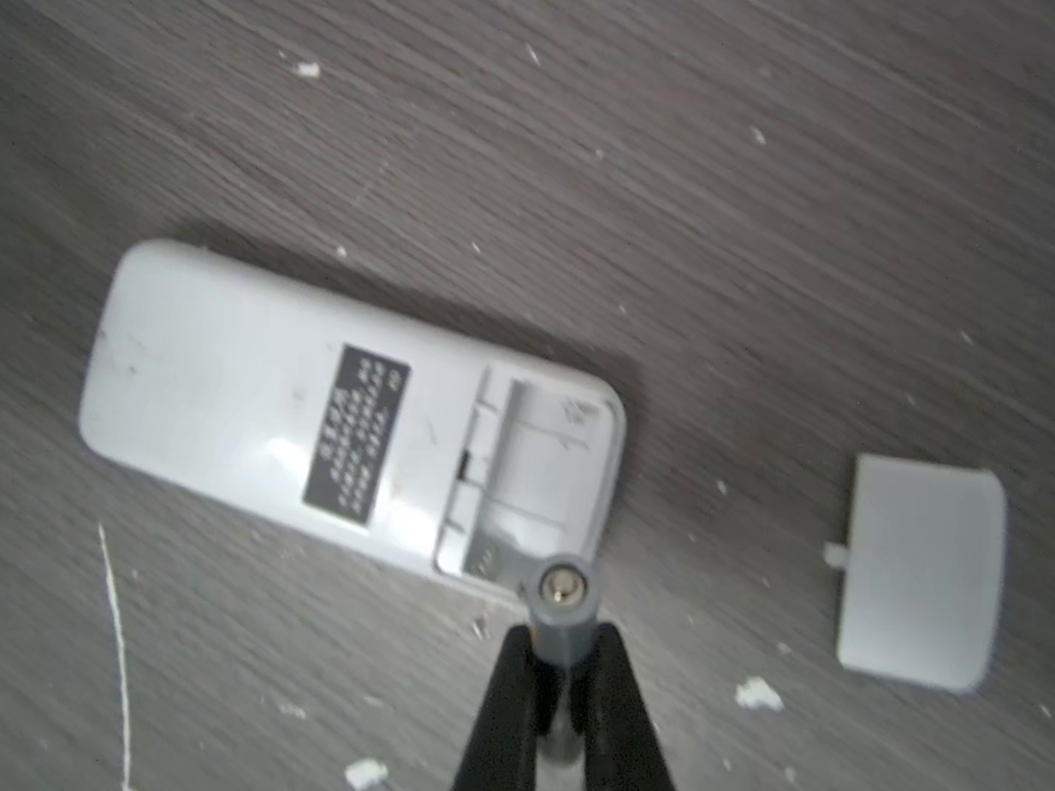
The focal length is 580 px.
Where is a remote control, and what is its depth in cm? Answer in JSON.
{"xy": [240, 410], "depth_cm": 14.0}
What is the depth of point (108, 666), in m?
0.16
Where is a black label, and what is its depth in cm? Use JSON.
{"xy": [355, 438], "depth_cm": 13.7}
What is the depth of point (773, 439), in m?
0.14
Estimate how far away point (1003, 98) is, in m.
0.14
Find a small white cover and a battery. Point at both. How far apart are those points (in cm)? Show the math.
Small white cover: at (924, 570), depth ≈ 13.7 cm
Battery: at (558, 594), depth ≈ 7.8 cm
Gap across the image ≈ 8.9 cm
Depth gap = 13.7 − 7.8 = 5.9 cm
Straight-line distance = √(gap across the image² + depth gap²) = √(8.9² + 5.9²) = 10.7 cm
